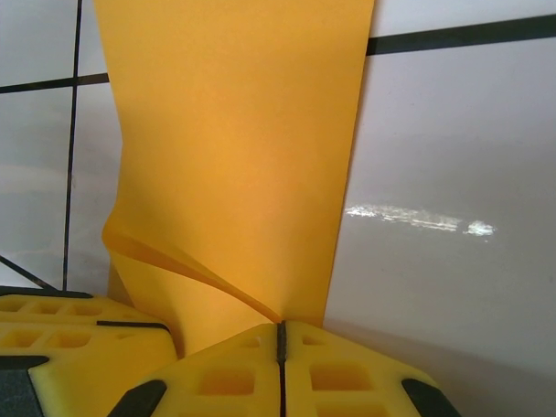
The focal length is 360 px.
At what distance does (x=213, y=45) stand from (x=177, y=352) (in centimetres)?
9.9

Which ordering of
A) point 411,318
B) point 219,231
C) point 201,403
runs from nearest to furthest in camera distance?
point 201,403
point 411,318
point 219,231

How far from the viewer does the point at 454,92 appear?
0.072 m

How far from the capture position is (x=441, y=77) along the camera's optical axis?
0.074 m

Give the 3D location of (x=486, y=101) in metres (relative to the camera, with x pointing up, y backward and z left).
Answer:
(0.021, -0.069, -0.040)

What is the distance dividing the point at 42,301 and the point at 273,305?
8.4 cm

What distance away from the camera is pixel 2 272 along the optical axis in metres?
0.215

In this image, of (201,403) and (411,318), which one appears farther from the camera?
(411,318)

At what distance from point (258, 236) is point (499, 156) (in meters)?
0.060

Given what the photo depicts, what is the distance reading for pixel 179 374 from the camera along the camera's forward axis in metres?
0.066

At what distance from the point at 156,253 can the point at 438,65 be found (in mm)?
102

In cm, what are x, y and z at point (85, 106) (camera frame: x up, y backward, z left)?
(4.4, -15.5, 8.3)

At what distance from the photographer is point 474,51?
2.76 inches

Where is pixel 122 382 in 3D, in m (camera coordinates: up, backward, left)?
(-0.048, -0.099, 0.043)

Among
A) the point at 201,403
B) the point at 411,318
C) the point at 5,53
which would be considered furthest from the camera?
the point at 5,53

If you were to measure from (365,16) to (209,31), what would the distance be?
0.158 feet

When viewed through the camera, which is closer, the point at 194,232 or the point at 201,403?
the point at 201,403

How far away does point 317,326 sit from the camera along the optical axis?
91mm

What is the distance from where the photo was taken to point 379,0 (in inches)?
3.17

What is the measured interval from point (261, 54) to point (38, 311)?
10.9 centimetres

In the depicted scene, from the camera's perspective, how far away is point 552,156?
6.3 cm

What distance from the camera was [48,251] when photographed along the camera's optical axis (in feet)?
0.581

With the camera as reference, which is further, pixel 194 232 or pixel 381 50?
pixel 194 232
